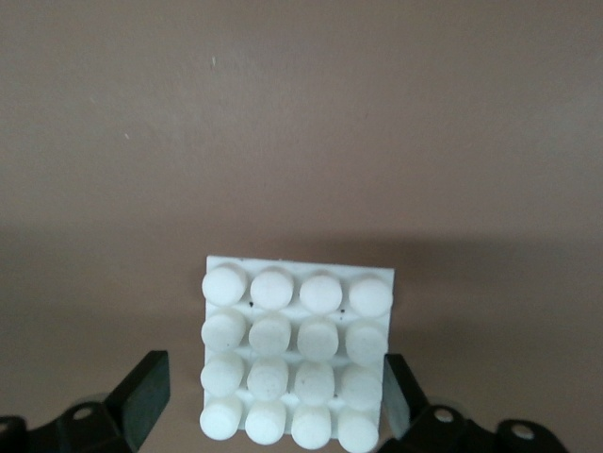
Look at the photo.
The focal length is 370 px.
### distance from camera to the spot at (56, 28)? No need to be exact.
9 in

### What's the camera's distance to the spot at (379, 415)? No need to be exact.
10 in

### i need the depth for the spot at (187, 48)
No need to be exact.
9 in

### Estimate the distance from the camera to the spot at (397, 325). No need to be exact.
10 in

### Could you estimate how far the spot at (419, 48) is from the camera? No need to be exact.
9 in

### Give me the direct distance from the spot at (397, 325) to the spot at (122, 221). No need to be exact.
8 in

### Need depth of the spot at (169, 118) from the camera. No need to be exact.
9 in

